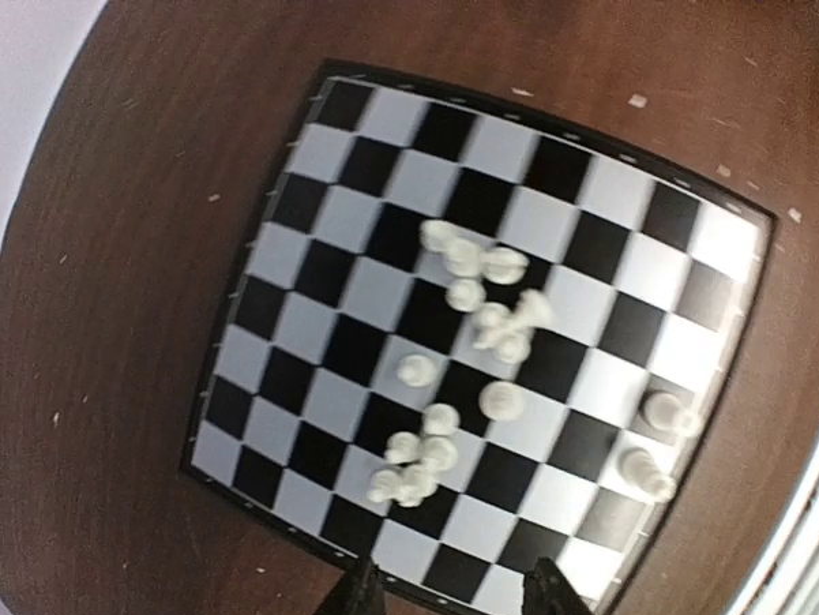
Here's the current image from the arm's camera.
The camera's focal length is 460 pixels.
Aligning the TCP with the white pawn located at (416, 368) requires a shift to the left.
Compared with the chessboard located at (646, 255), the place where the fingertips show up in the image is lower.
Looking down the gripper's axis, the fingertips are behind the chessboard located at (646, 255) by 15.1 cm.
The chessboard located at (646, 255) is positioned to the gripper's right.
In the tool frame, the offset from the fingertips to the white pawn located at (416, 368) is 1.9 cm left, 2.0 cm down and 14.0 cm forward.
